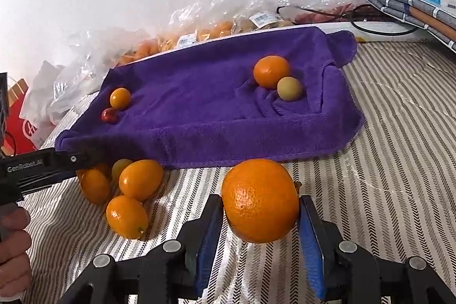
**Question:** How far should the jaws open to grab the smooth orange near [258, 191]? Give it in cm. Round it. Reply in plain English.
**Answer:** Looks like 3 centimetres.

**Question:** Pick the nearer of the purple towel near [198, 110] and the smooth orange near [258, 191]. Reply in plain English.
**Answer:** The smooth orange.

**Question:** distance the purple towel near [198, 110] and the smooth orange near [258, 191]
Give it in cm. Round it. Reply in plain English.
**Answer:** Approximately 18 centimetres.

